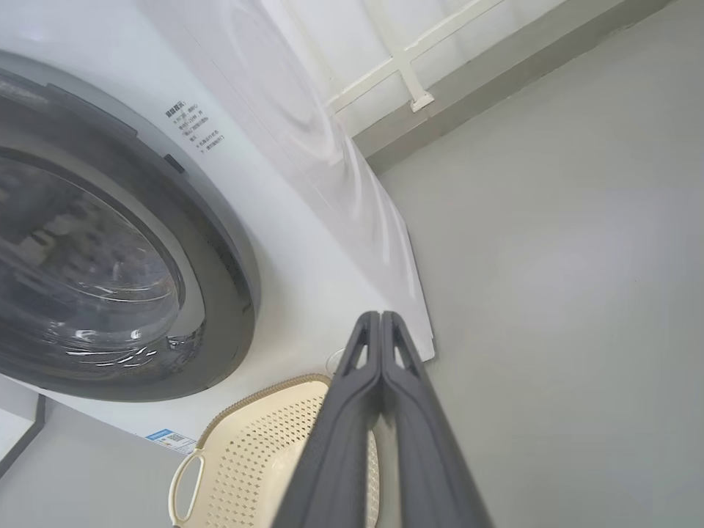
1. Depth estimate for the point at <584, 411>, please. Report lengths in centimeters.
42.6 centimeters
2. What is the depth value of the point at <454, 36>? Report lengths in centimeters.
123.8 centimeters
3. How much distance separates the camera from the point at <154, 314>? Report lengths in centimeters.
50.4 centimeters
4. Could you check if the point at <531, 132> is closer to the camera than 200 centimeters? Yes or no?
yes
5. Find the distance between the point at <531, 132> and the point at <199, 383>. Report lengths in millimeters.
933 millimeters
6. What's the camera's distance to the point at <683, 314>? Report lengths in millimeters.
433 millimeters
